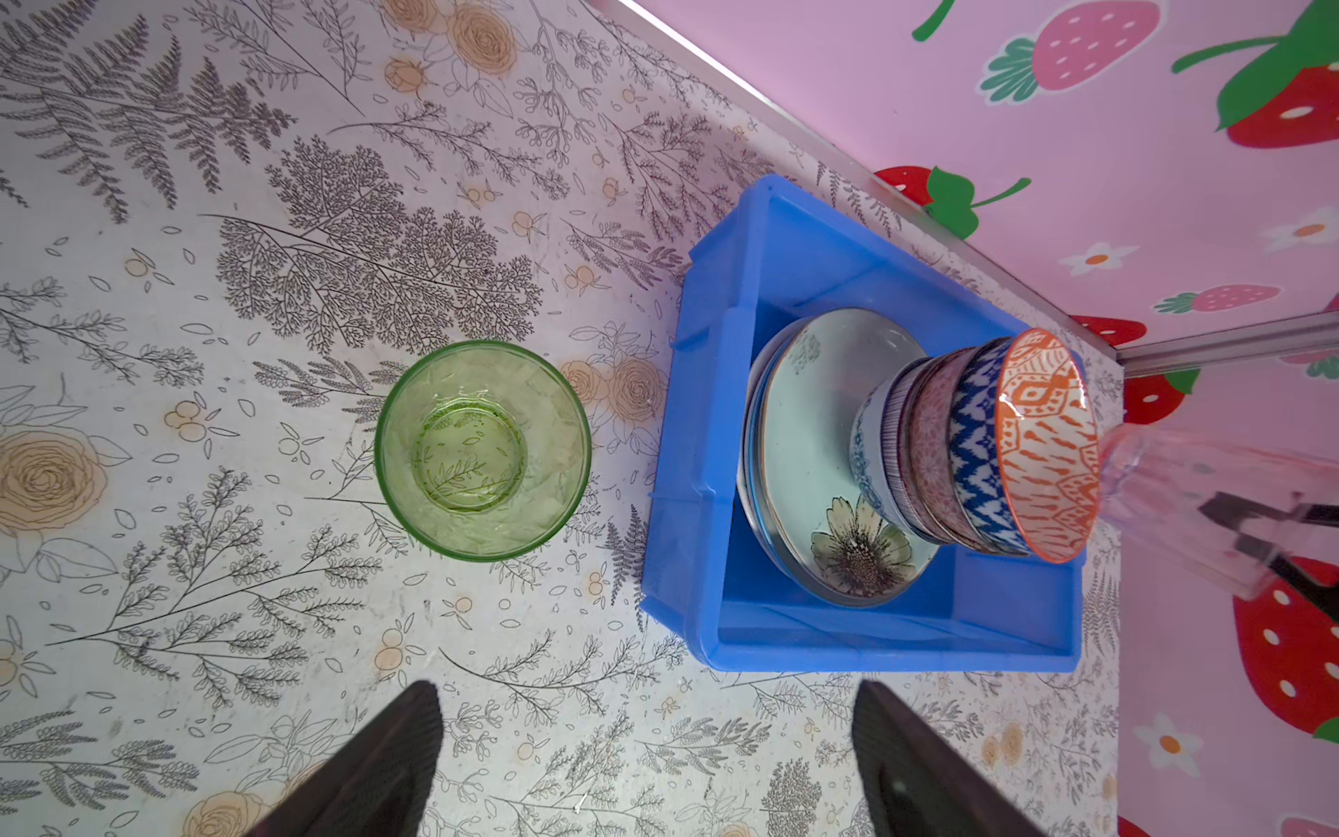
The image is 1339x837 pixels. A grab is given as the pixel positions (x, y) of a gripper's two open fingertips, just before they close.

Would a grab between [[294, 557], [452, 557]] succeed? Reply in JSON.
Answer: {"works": false, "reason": "finger_hits_object"}

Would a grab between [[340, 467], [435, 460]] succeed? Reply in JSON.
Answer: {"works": true}

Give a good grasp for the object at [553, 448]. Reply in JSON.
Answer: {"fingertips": [[418, 345], [425, 566]]}

